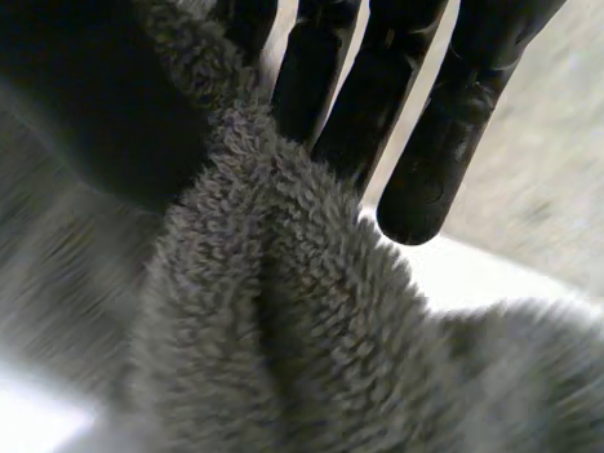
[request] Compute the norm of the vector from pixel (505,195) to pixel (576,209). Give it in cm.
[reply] About 7.5 centimetres.
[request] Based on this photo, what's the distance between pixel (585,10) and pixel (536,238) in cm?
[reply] roughly 25.0 centimetres
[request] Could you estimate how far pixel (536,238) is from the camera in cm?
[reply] Looks like 61.8 centimetres.
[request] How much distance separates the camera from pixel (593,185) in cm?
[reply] The camera is 59.1 centimetres from pixel (593,185).
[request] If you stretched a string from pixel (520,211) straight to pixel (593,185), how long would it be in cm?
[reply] Roughly 7.7 centimetres in a straight line.
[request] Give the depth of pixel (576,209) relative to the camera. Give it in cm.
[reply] That's 60.0 centimetres.
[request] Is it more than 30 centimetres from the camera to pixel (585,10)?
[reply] yes
